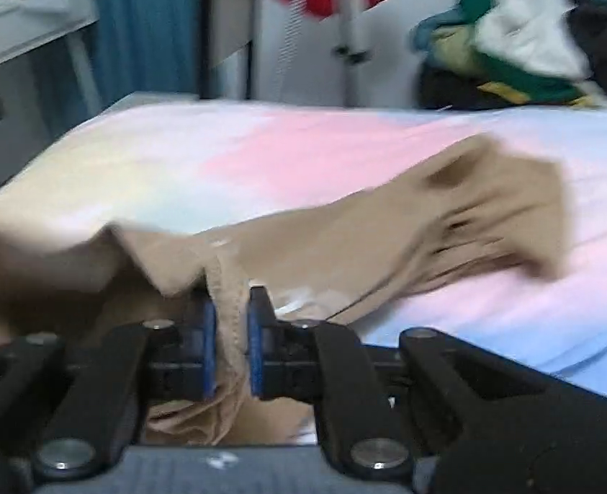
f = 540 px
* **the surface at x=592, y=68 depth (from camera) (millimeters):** 1141
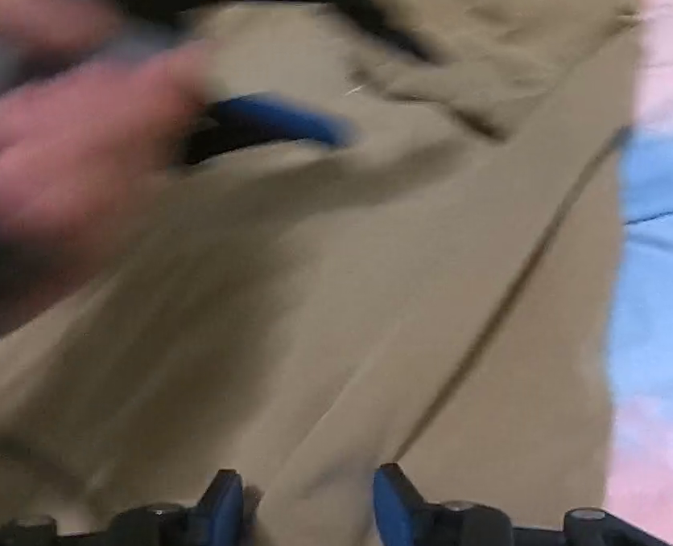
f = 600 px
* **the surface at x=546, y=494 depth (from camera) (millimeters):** 139
